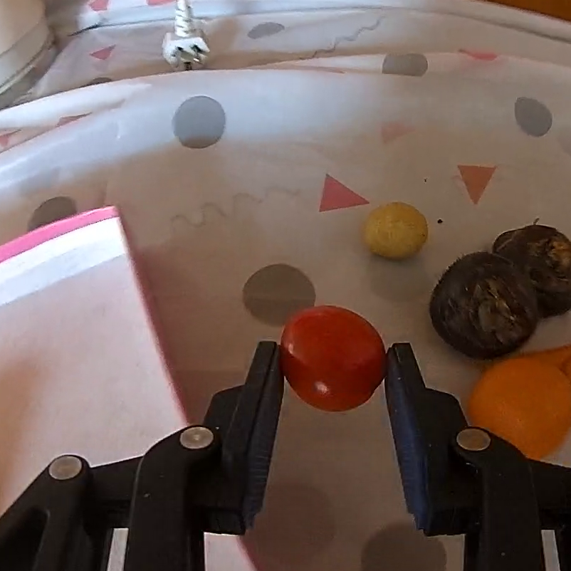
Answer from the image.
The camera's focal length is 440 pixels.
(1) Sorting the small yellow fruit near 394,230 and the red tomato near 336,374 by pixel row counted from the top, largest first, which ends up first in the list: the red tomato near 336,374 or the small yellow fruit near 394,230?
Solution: the red tomato
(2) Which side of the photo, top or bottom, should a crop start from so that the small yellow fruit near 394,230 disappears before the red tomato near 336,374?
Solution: top
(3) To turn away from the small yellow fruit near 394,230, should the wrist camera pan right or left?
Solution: left
